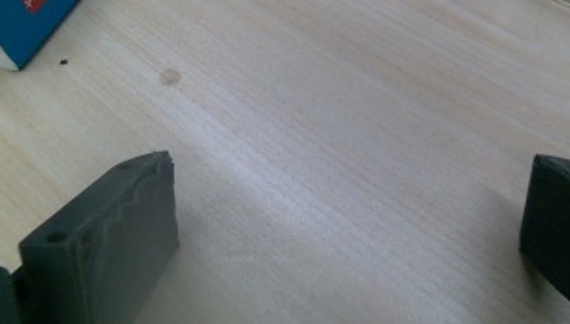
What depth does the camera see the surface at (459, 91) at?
4.6 in

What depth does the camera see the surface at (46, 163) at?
4.5 in

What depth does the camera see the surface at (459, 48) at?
4.9 in

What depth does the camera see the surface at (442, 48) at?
4.9 in

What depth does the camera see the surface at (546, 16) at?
5.1 in

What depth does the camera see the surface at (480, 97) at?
4.6 in

